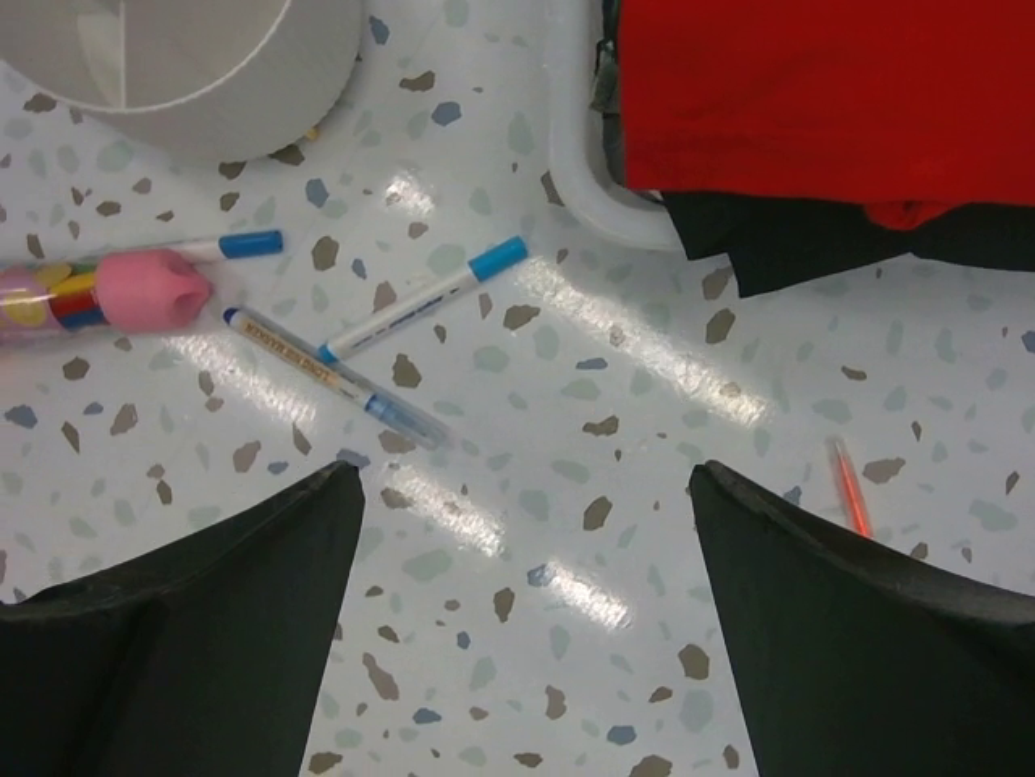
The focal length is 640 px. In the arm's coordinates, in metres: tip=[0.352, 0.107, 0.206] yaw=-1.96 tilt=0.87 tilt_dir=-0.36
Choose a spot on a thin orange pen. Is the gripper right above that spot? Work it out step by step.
Thin orange pen: at (846, 476)
Where the gripper would land: (539, 427)
Gap right in the image: about 0.163 m
Gap up in the image: about -0.025 m
Image right, in the arm's axes = (cos(yaw), sin(yaw)) = (cos(-1.96), sin(-1.96)) = (-0.379, -0.925)
Image up, in the arm's axes = (-sin(yaw), cos(yaw)) = (0.925, -0.379)
Move = gap right * image right + gap up * image up = 0.163 * (-0.379, -0.925) + (-0.025) * (0.925, -0.379) = (-0.085, -0.141) m
Target = tip + move = (0.352, 0.107) + (-0.085, -0.141) = (0.267, -0.034) m
Distance to move = sqrt((-0.085)^2 + (-0.141)^2) = 0.165 m
Lined up (within 0.02 m)? 0.165 >= 0.02, so no
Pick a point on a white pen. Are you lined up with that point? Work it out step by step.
White pen: at (502, 258)
Where the gripper would land: (539, 427)
Gap right in the image: about -0.019 m
Gap up in the image: about 0.089 m
Image right, in the arm's axes = (cos(yaw), sin(yaw)) = (cos(-1.96), sin(-1.96)) = (-0.379, -0.925)
Image up, in the arm's axes = (-sin(yaw), cos(yaw)) = (0.925, -0.379)
Move = gap right * image right + gap up * image up = -0.019 * (-0.379, -0.925) + 0.089 * (0.925, -0.379) = (0.090, -0.016) m
Target = tip + move = (0.352, 0.107) + (0.090, -0.016) = (0.442, 0.091) m
Distance to move = sqrt(0.090^2 + (-0.016)^2) = 0.091 m
Lined up (within 0.02 m)? 0.091 >= 0.02, so no
